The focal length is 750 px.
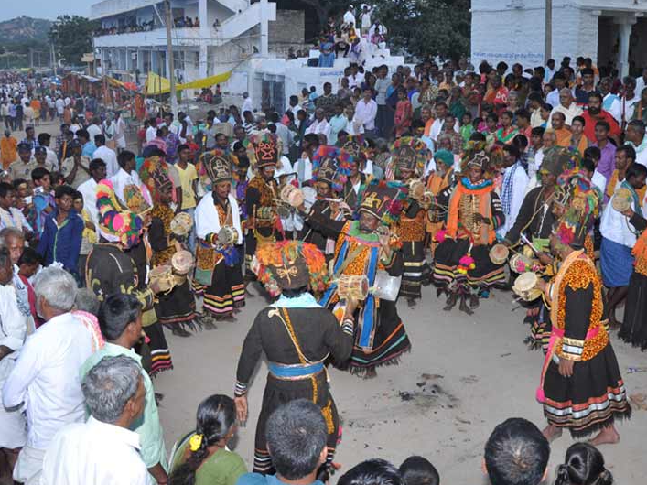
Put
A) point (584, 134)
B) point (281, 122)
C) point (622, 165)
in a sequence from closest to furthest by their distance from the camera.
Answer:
1. point (622, 165)
2. point (584, 134)
3. point (281, 122)

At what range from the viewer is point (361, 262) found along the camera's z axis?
6422 mm

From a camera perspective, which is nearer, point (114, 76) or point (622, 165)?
point (622, 165)

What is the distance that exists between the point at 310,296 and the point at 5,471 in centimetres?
258

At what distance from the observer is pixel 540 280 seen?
18.2 ft

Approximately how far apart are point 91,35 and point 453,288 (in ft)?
226

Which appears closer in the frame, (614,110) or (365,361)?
(365,361)

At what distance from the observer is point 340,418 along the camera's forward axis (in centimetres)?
622

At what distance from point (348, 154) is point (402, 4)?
2506 cm

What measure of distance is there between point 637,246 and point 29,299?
5327 millimetres

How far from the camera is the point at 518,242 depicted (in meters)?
7.82

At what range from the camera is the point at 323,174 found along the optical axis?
23.9 ft

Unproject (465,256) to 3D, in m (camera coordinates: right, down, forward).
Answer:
(1.57, 0.16, 8.27)

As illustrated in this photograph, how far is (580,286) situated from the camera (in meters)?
5.12

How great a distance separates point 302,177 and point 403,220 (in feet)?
8.60

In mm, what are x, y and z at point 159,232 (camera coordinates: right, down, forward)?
(-1703, -100, 7946)

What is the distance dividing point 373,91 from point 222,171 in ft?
27.1

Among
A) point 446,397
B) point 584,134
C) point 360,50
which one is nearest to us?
point 446,397

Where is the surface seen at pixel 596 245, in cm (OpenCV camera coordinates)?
(372, 4, 1011)

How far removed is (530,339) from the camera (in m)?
7.54

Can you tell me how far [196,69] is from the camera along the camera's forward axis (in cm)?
3712

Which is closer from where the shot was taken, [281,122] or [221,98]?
[281,122]

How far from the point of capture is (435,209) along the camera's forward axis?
28.8ft
